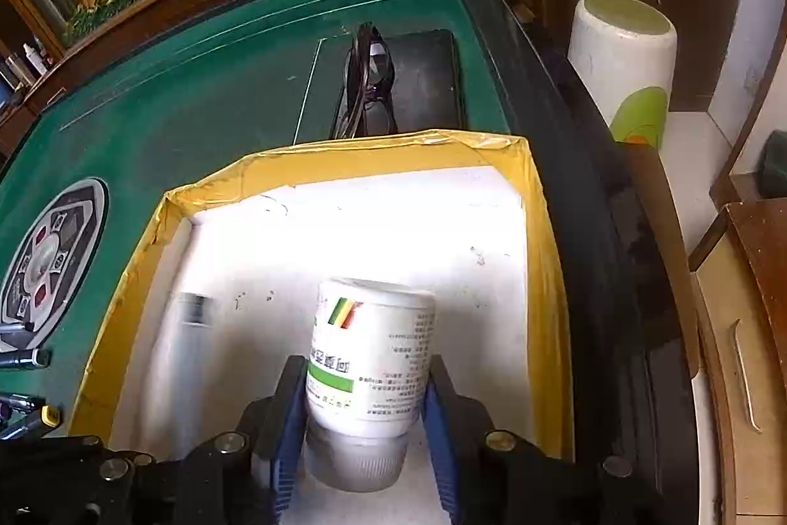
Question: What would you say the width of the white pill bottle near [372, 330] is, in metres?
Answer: About 0.032 m

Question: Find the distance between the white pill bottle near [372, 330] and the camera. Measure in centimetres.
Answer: About 9.6 cm

